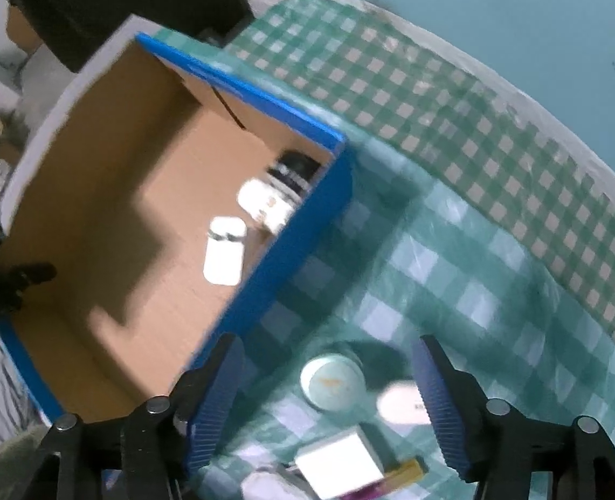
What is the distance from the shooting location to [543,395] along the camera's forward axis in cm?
23.2

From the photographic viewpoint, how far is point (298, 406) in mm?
268

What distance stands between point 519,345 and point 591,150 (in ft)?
1.91

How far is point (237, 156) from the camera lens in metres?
0.31

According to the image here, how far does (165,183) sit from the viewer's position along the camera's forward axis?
0.32 m

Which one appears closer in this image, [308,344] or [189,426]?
[189,426]

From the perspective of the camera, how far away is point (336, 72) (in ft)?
2.27

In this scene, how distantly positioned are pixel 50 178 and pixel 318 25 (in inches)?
28.81

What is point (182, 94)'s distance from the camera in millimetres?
319

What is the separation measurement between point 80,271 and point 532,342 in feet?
1.57

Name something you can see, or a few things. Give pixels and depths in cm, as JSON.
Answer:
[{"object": "white square box", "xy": [337, 463], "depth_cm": 22.9}, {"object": "pale round tin", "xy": [333, 383], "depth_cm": 20.7}]

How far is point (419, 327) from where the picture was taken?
0.862 ft

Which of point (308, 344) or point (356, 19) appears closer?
point (308, 344)

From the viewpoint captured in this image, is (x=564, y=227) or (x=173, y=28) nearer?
(x=564, y=227)

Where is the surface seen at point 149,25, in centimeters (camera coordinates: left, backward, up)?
(23.8, -36.8, 33.0)

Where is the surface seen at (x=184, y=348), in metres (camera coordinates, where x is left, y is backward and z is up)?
(0.118, -0.290, -0.092)

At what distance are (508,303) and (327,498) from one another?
23.2 cm

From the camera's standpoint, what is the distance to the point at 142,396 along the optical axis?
29.0cm
